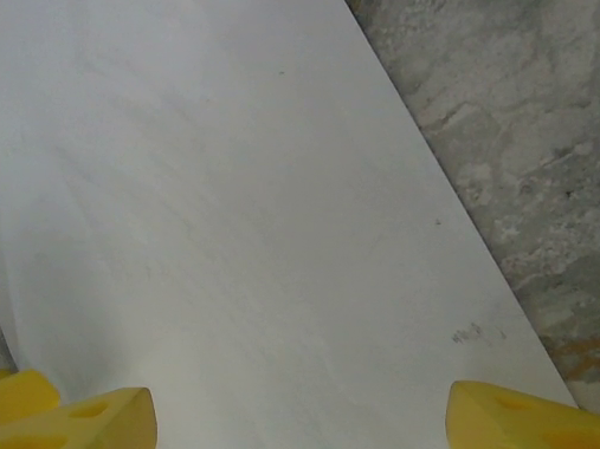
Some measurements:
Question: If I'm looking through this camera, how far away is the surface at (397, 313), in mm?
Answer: 108 millimetres

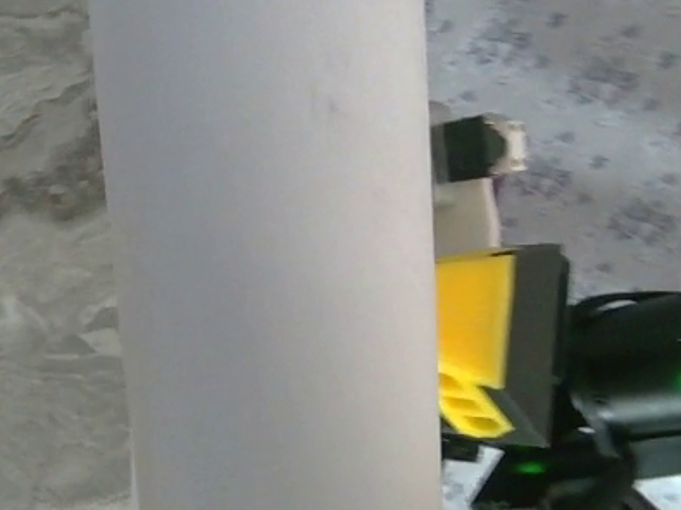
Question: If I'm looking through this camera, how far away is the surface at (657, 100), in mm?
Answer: 535 millimetres

